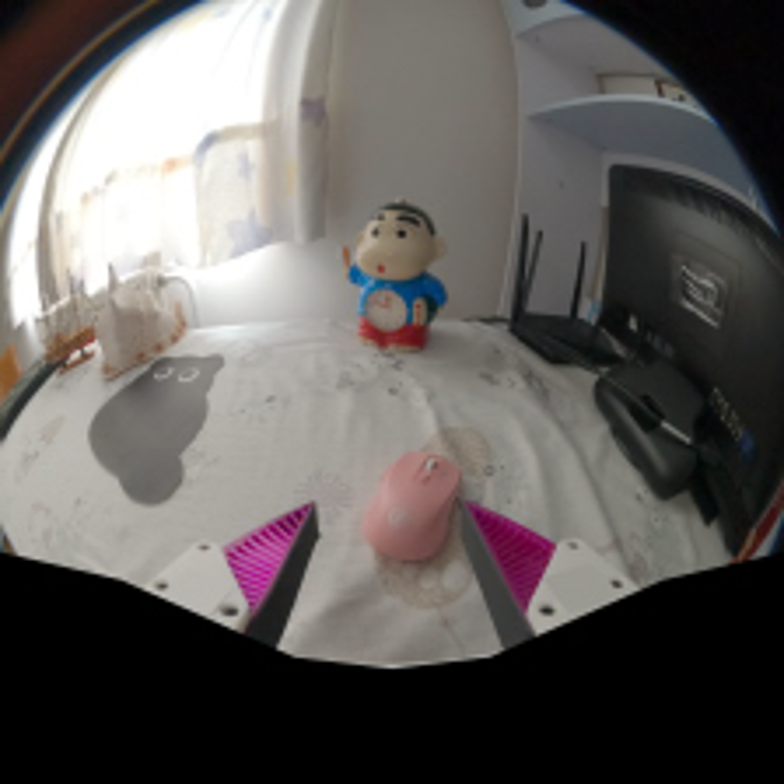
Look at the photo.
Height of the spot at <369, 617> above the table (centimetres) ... 0.0
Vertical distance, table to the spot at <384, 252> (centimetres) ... 15.3
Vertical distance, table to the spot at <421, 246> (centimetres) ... 16.3
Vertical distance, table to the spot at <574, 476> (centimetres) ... 0.0
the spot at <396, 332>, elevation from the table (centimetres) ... 3.1
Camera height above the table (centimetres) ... 22.8
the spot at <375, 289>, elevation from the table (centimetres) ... 9.4
